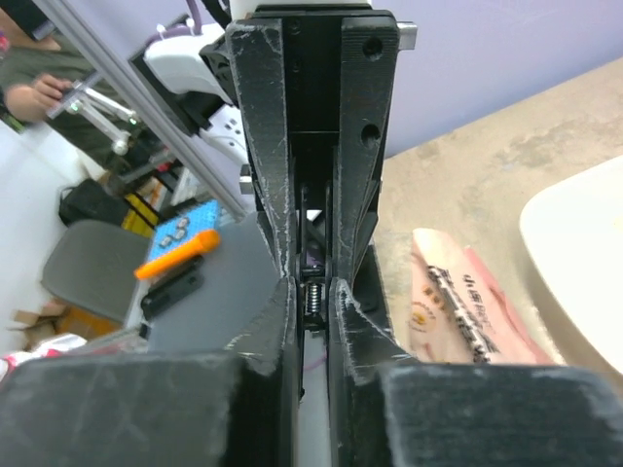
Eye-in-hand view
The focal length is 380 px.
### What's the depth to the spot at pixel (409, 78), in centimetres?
71.8 centimetres.

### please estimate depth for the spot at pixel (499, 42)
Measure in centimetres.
68.1 centimetres, roughly.

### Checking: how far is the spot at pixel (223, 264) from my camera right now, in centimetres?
The depth is 82.7 centimetres.

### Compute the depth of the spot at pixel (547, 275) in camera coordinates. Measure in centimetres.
It's about 42.4 centimetres away.

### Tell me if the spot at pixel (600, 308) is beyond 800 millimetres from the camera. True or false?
false

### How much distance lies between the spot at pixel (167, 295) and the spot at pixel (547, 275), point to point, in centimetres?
Around 71.1 centimetres, point to point.

